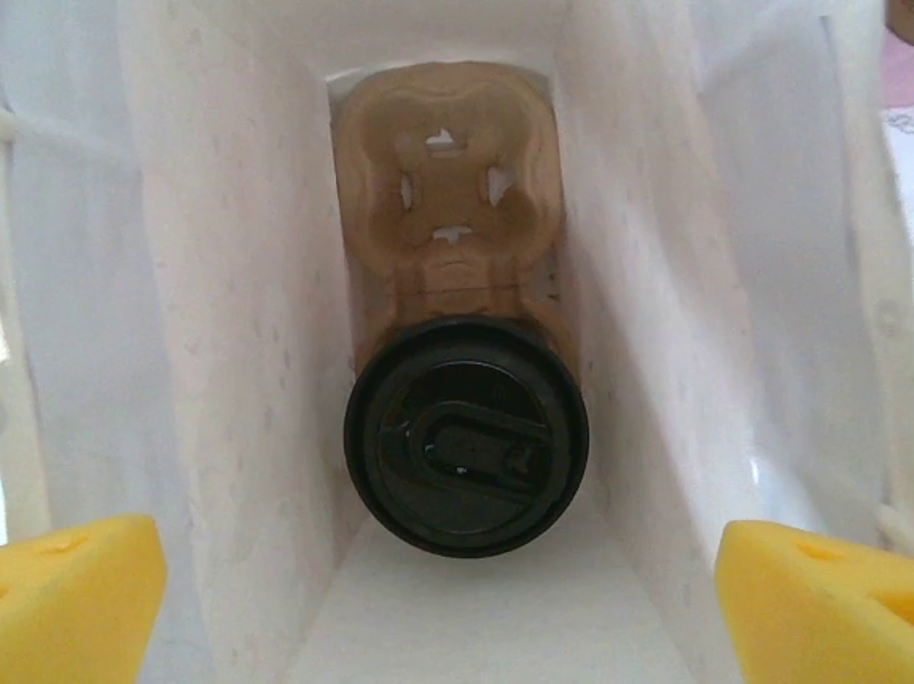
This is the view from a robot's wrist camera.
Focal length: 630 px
Toward the takeout coffee at [465, 458], the white paper bag at [166, 318] needs a camera-frame move of 7.1cm to the right, 4.9cm down and 7.4cm forward.
The answer for where the takeout coffee at [465, 458] is vertically in the image relative to the brown cardboard carrier at [445, 263] is down.
the takeout coffee at [465, 458] is the destination; in depth from the camera, the brown cardboard carrier at [445, 263] goes closer
compared to the brown cardboard carrier at [445, 263], the white paper bag at [166, 318] is more to the left in this shot.
